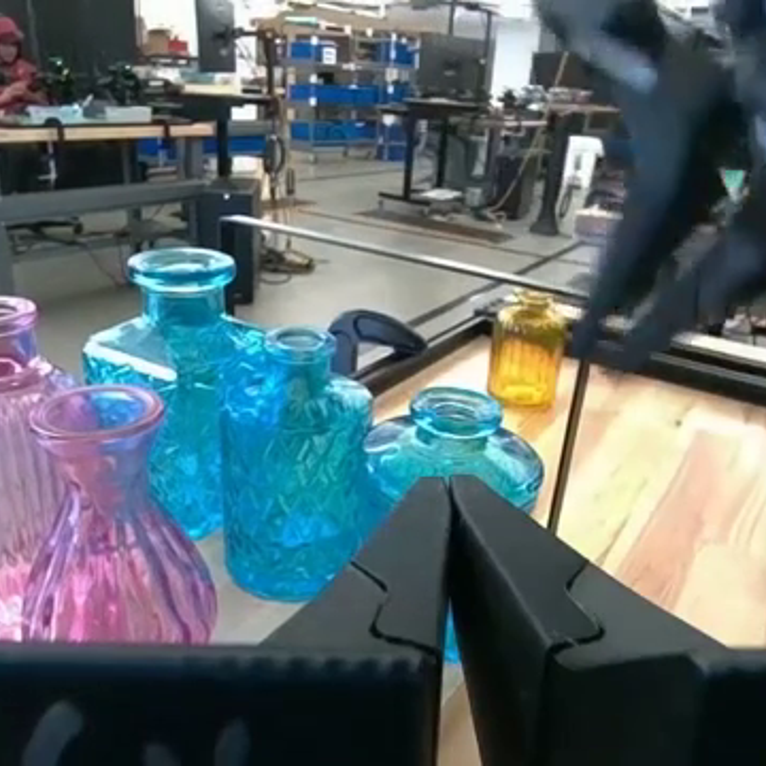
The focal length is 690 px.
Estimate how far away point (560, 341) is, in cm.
58.8
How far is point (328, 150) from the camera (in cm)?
576.0
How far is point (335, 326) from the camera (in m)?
0.674
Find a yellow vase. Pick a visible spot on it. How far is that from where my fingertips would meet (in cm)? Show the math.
Where the fingertips would meet: at (453, 509), depth ≈ 11.0 cm
Yellow vase: at (524, 354), depth ≈ 58.9 cm
Forward = object depth - fingertip depth = 58.9 - 11.0 = 47.9 cm
Right of the fingertips ≈ 10.5 cm
Down from the fingertips ≈ -4.9 cm
Straight-line distance = sqrt(forward^2 + right^2 + down^2) = sqrt(47.9^2 + 10.5^2 + (-4.9)^2) = 49.3 cm
